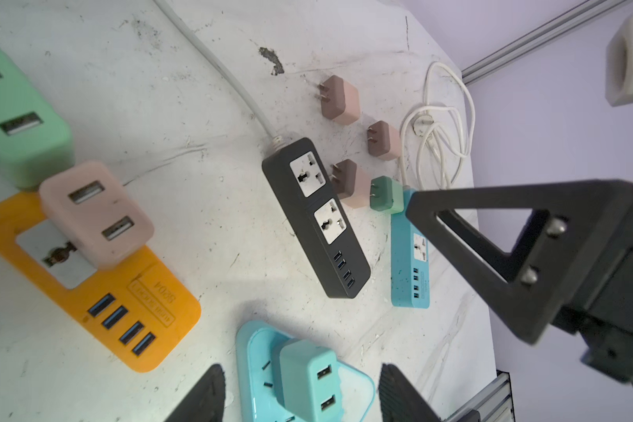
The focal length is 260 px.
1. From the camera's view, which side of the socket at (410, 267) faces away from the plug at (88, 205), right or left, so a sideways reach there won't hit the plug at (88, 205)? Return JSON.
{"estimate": "right"}
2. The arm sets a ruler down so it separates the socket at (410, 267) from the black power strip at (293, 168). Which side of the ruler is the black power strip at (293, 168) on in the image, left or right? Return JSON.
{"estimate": "left"}
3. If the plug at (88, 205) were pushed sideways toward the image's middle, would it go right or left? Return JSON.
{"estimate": "right"}
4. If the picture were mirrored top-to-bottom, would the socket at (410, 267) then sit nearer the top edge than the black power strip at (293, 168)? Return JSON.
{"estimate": "yes"}
